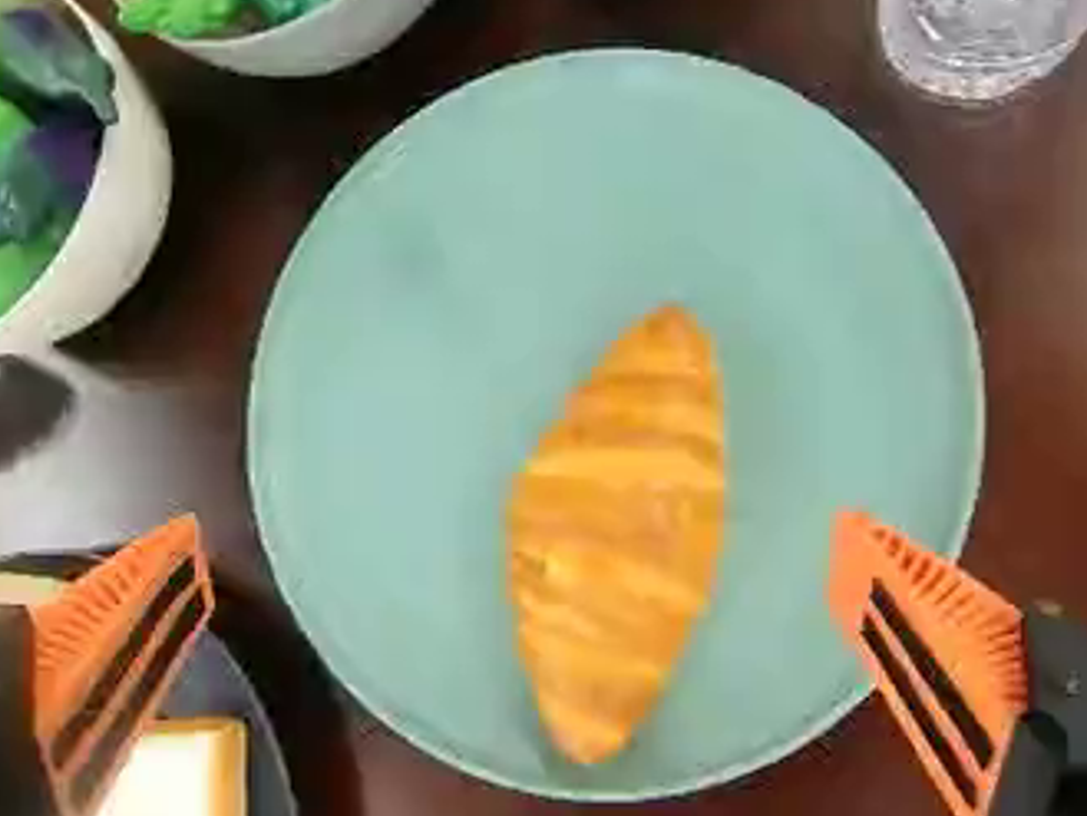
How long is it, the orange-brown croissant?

about 127 mm

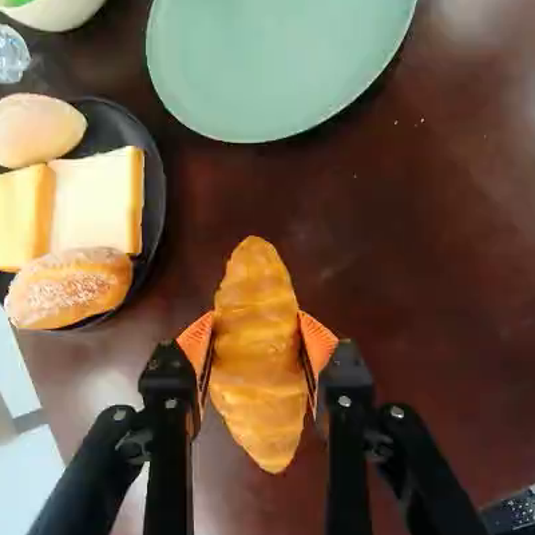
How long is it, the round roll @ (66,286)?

about 120 mm

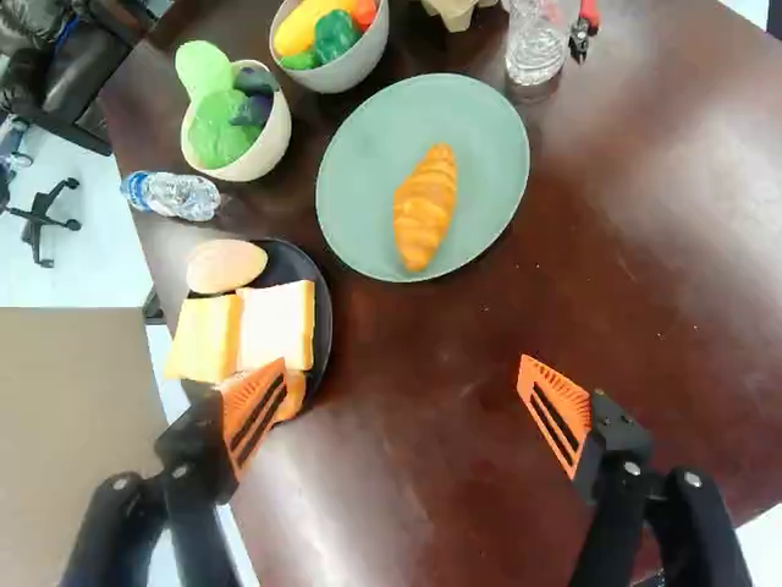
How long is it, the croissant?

about 131 mm

